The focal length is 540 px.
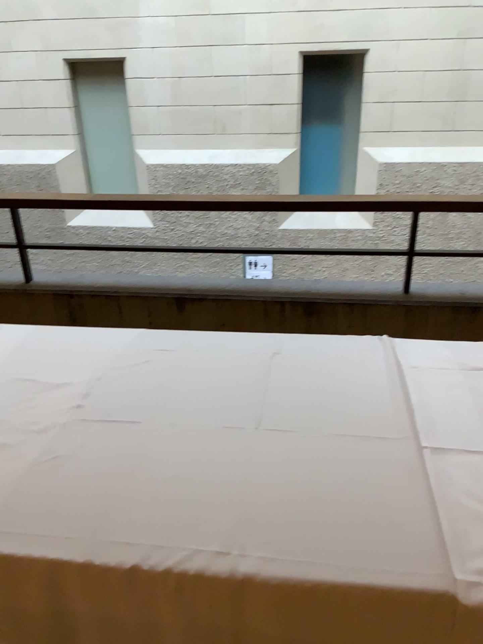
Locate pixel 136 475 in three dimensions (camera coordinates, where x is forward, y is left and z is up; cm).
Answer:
(109, 21, -33)

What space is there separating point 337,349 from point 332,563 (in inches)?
28.0

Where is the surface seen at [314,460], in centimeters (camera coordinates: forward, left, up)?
(111, -15, -30)

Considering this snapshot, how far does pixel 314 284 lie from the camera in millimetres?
2508

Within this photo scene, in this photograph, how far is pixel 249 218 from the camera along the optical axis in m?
2.48

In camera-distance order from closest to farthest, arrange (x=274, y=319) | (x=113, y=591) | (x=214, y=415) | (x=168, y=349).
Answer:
(x=113, y=591), (x=214, y=415), (x=168, y=349), (x=274, y=319)

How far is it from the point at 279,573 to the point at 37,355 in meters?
0.98

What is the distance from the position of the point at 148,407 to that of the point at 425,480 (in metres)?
0.65

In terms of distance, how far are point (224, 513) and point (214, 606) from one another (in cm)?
15

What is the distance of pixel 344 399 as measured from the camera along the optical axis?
4.27ft

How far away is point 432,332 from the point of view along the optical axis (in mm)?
2334

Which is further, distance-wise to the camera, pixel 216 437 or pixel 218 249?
pixel 218 249

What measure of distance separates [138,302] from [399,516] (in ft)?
6.05

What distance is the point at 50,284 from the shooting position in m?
2.63

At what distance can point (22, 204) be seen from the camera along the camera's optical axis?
2.56 meters

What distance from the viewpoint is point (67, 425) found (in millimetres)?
1244

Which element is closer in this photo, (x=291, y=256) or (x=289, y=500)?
(x=289, y=500)

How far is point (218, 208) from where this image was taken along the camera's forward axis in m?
2.45

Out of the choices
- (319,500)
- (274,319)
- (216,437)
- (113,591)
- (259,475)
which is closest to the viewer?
(113,591)

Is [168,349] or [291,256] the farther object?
[291,256]

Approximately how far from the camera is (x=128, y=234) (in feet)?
8.41

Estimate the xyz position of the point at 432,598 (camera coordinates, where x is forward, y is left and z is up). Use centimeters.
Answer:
(85, -31, -45)

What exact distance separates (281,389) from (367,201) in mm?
1311
